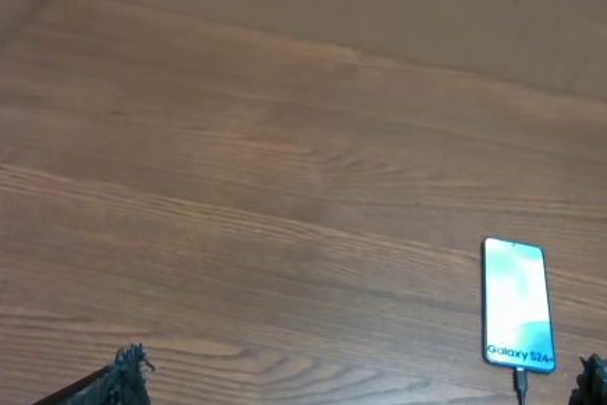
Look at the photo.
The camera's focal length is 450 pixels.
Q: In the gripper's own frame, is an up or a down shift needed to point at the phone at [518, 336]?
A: Move the gripper down.
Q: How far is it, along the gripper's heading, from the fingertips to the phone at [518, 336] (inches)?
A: Around 12.2 inches to go.
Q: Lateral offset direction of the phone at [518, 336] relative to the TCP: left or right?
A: Right, I think.
